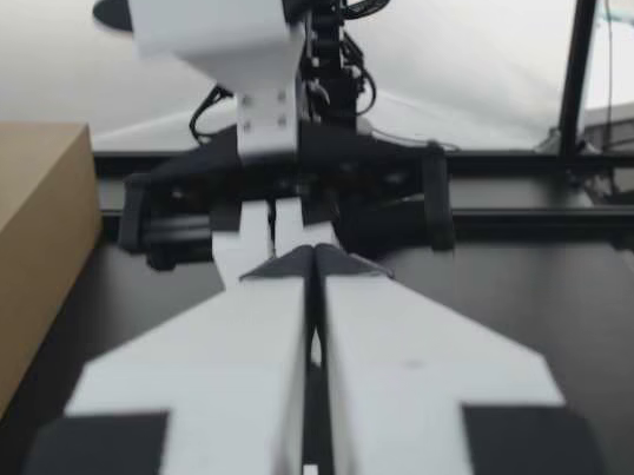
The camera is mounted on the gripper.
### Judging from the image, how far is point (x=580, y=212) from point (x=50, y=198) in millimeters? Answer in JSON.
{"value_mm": 519}

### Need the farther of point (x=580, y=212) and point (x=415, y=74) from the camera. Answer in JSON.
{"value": "point (x=415, y=74)"}

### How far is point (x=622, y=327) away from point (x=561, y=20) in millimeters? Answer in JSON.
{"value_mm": 463}

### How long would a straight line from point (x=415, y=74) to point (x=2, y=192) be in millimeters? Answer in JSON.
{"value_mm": 622}

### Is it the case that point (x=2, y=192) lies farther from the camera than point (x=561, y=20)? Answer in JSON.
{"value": false}

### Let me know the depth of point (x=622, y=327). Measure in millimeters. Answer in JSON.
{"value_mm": 629}

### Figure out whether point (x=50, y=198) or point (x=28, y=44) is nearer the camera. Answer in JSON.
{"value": "point (x=50, y=198)"}

